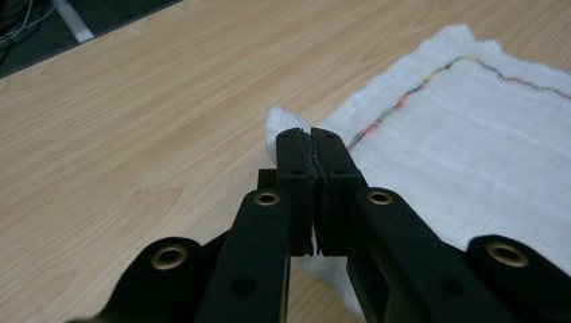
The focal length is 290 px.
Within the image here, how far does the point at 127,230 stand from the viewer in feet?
0.53

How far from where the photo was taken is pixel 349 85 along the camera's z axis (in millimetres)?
225

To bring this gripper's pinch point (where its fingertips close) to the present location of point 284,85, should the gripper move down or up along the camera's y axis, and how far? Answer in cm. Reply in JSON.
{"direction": "up", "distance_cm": 6.1}

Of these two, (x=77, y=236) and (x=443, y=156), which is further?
(x=443, y=156)

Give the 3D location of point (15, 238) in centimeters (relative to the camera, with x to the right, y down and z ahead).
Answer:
(-14.9, 4.3, 16.0)

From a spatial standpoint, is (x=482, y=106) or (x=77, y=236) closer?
(x=77, y=236)

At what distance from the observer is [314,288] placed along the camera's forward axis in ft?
0.47

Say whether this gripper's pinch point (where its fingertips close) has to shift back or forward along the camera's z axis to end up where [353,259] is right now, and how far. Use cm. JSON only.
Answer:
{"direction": "back", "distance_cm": 3.3}

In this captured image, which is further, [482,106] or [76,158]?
[482,106]

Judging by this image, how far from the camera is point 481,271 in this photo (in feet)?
0.19

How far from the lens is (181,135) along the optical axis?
19.9 centimetres

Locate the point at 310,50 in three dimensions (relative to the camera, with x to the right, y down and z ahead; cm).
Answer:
(2.1, -9.5, 24.8)

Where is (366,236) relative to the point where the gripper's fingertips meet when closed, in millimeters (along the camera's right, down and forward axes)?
(9, 15, -44)

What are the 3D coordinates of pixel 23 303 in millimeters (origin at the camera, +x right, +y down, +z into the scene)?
(-128, 69, 142)

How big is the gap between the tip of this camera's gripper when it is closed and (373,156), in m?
0.09

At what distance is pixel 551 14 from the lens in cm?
27.6

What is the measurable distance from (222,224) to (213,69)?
0.13 meters

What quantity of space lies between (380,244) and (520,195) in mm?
164

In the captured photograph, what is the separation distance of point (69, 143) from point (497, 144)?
0.943ft

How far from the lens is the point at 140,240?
159mm

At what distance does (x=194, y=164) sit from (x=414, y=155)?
5.56 inches

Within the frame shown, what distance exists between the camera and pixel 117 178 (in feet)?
0.59

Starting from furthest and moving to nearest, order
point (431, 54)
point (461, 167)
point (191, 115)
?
point (431, 54)
point (191, 115)
point (461, 167)

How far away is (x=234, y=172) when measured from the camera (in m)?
0.18

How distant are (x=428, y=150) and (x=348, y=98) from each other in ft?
0.22

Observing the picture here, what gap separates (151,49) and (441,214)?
255 mm

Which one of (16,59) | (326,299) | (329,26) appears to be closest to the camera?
(326,299)
